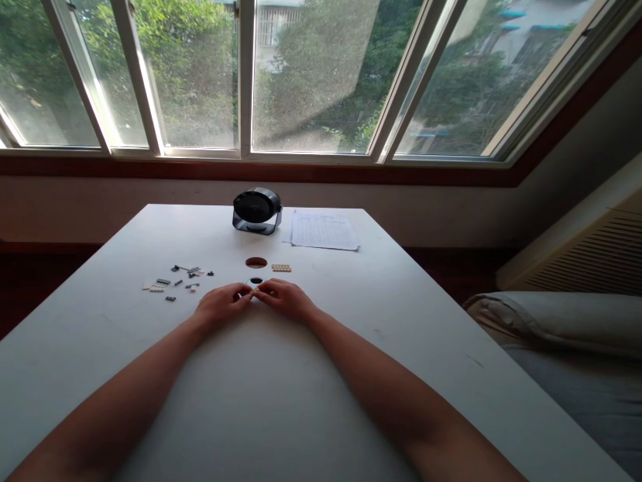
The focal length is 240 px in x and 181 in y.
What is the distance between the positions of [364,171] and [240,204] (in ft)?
3.33

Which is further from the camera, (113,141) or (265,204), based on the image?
(113,141)

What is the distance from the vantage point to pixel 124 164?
1.13 meters

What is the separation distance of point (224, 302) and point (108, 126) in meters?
1.38

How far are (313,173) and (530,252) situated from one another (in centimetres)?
170.4

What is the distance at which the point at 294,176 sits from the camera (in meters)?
1.46

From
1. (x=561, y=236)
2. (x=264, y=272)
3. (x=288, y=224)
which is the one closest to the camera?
(x=264, y=272)

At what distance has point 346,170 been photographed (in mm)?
1474

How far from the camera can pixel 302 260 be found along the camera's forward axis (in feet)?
2.28

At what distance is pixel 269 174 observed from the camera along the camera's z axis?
1390 millimetres

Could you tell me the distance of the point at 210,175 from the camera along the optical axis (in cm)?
129.7

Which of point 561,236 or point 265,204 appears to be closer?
point 265,204

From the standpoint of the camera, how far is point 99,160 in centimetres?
108.3

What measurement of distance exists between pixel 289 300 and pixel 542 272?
2.17 m

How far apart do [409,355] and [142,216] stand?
3.154 feet

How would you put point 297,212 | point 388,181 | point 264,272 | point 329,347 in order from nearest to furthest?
point 329,347 < point 264,272 < point 297,212 < point 388,181

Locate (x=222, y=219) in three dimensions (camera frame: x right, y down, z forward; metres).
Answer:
(-0.372, -0.110, 0.861)

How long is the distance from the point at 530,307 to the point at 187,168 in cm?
172.8

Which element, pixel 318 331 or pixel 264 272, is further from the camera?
pixel 264 272

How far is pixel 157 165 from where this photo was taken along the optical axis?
3.844ft

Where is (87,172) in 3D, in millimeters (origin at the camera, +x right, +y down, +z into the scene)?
(-1362, -544, 1128)

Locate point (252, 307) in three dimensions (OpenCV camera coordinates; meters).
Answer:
(-0.139, 0.179, 0.472)

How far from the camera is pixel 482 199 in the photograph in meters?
2.03
